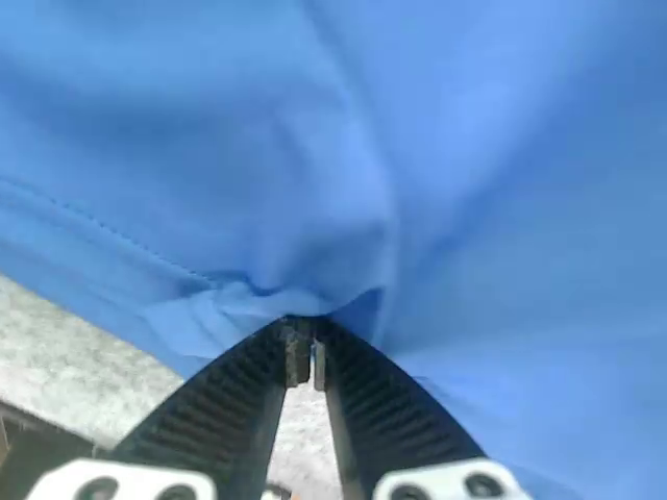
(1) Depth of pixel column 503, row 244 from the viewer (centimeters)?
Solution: About 11.0 cm.
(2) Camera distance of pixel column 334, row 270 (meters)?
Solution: About 0.118 m.
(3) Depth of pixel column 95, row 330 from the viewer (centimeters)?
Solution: About 14.7 cm.
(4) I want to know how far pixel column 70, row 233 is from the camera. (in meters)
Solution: About 0.114 m.
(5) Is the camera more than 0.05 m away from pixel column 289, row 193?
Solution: Yes.
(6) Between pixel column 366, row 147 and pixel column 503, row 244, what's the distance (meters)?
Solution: About 0.040 m.
